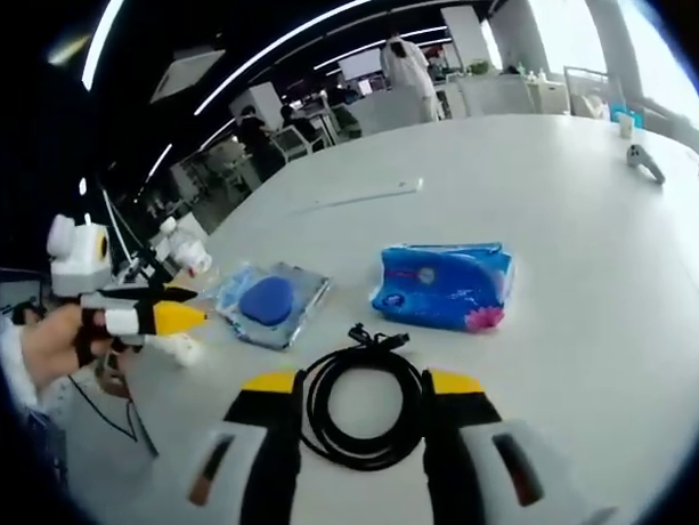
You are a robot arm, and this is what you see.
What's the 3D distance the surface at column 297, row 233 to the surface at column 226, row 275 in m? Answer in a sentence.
The real-world distance between the surface at column 297, row 233 and the surface at column 226, row 275 is approximately 0.181 metres.

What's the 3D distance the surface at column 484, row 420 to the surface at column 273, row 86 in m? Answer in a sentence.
The real-world distance between the surface at column 484, row 420 and the surface at column 273, row 86 is approximately 6.617 metres.

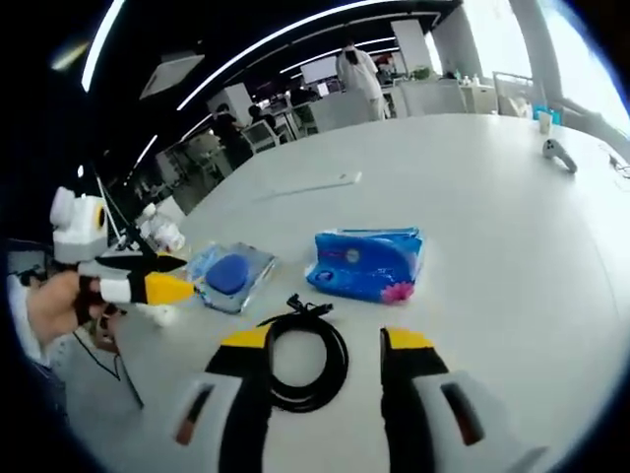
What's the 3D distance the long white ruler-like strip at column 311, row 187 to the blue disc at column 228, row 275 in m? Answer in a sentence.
The real-world distance between the long white ruler-like strip at column 311, row 187 and the blue disc at column 228, row 275 is approximately 0.274 metres.

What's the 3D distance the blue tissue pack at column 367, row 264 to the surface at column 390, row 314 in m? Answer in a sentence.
The real-world distance between the blue tissue pack at column 367, row 264 and the surface at column 390, row 314 is approximately 0.067 metres.

